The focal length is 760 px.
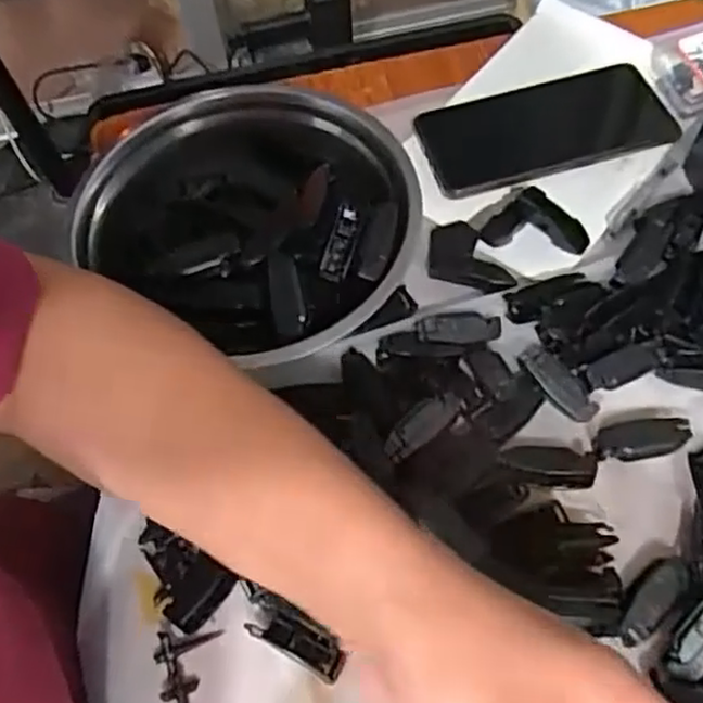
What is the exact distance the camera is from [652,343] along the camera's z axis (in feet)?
1.394

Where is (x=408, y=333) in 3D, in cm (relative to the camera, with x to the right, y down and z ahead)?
(3.3, -1.1, 43.8)

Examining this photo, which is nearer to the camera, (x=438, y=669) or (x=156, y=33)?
(x=438, y=669)

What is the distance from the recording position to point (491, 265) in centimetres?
45.8

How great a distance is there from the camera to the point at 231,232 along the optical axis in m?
0.438

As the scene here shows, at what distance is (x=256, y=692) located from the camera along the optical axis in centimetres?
37.2

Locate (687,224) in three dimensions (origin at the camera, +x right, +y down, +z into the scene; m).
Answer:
(0.197, -0.075, 0.440)

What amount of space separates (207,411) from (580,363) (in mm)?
235

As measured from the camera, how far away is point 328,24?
3.844 ft

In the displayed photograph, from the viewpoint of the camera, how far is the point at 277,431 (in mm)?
279

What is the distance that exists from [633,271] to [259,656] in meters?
0.295

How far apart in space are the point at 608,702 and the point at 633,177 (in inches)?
14.30

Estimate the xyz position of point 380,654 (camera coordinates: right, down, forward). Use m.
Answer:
(0.008, 0.089, 0.233)

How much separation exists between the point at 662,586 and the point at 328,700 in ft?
0.544

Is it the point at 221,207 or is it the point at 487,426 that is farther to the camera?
the point at 221,207

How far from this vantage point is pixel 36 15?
158.4 cm

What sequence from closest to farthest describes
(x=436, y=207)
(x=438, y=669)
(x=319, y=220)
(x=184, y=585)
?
(x=438, y=669) < (x=184, y=585) < (x=319, y=220) < (x=436, y=207)

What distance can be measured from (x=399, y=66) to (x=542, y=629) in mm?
458

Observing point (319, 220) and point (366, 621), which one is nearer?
point (366, 621)

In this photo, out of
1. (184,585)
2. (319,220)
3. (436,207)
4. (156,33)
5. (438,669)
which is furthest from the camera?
(156,33)

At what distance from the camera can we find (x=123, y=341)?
1.014ft

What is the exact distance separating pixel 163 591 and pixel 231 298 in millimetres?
159

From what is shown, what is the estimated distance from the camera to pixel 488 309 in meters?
0.445
